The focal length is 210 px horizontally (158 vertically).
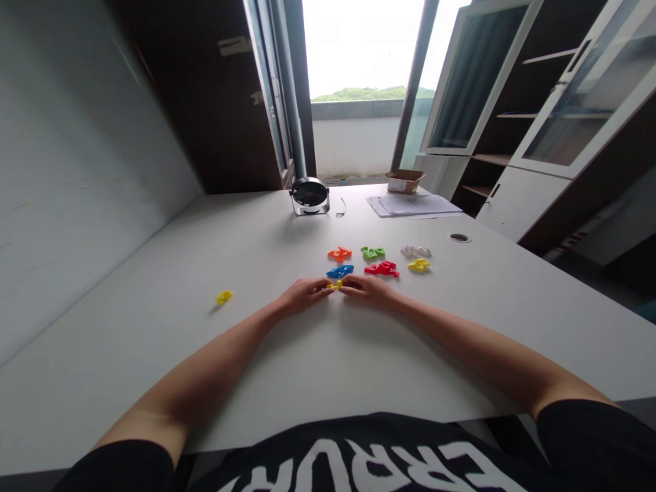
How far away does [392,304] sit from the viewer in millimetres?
411

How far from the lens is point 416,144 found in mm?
1964

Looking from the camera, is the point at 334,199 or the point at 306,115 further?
the point at 306,115

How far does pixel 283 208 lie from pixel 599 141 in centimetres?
159.7

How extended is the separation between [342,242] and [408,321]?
0.366 metres

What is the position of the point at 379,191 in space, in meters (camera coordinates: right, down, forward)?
(0.259, -0.368, 1.082)

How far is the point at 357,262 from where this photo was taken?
1.997ft

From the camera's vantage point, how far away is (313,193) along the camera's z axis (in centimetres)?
80.9

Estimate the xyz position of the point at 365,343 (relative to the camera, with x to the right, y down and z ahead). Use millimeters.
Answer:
(67, 233, 389)

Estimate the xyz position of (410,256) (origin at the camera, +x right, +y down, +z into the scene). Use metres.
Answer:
(0.237, 0.039, 0.619)

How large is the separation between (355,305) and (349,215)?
20.72 inches

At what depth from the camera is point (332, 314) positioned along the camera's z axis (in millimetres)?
449

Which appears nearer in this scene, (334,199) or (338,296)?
(338,296)

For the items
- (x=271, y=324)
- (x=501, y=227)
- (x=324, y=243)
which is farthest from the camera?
(x=501, y=227)

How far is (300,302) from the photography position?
430mm

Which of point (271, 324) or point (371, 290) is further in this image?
point (371, 290)

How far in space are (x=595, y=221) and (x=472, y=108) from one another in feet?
4.357

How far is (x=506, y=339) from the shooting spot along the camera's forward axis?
31.3 centimetres

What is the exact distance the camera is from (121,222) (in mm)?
645

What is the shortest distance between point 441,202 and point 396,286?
645mm

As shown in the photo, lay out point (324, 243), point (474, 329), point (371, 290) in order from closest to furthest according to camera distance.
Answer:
point (474, 329), point (371, 290), point (324, 243)

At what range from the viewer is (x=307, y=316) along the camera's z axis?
425 millimetres

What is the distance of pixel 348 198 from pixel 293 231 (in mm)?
394
